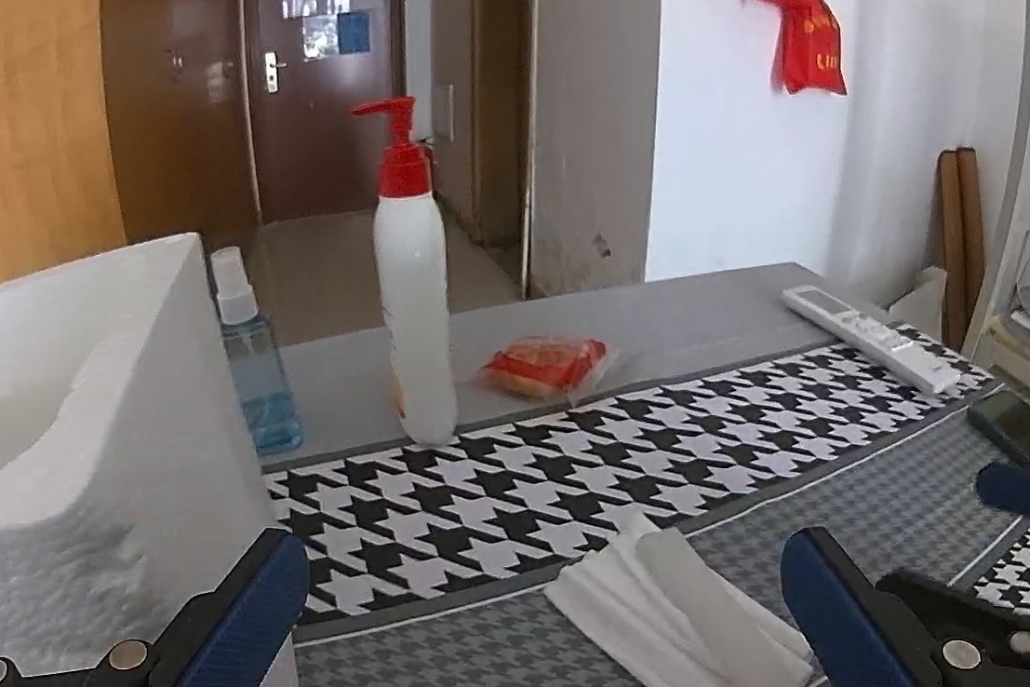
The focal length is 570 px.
**From where this photo was taken, how far away is the remote @ (898, 353)? No need to be exact. Say it as you would aloud.**
Forty-one centimetres.

**What's the overall length of the small red packet @ (530, 366)? No need to be exact. Say it as you would aloud.**
Eight centimetres.

**The small red packet @ (530, 366) is how far from the cloth @ (727, 664)? No need to be exact. Say it as you would aloud.**
Twenty-three centimetres.

**Can you tell how far the small red packet @ (530, 366) is from the camera? No need to be exact. Say it as you would aloud.**
Thirty-nine centimetres.

